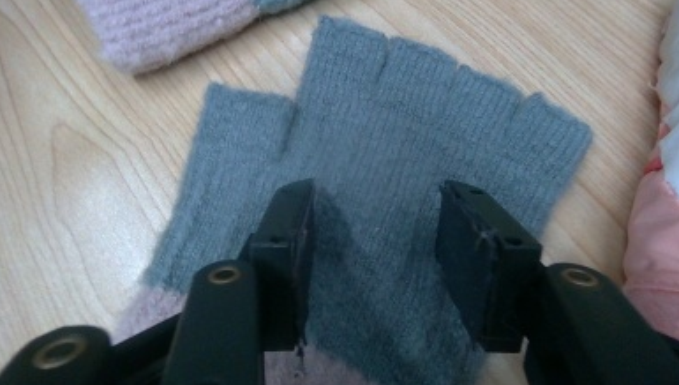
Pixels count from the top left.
Taking depth into account, what's the distance between the spot at x=559, y=159 and the spot at x=492, y=117?
Answer: 2.1 cm
For this image, determine the depth of the spot at x=492, y=117.
Answer: 10.9 cm
How much is the distance from the spot at x=295, y=69 to the spot at x=247, y=60?
Answer: 1.8 cm
From the camera, how far is the spot at x=247, y=60?
Answer: 13.8 cm
Now determine: the spot at x=559, y=159 or the spot at x=512, y=29, which is farther from the camera?
Answer: the spot at x=512, y=29
I'd like the distance from the camera to the spot at x=328, y=22.
Answer: 11.7 cm
Say the depth of the spot at x=216, y=27.
Answer: 13.1 cm
Depth to the spot at x=295, y=69, please.
Answer: 13.6 cm
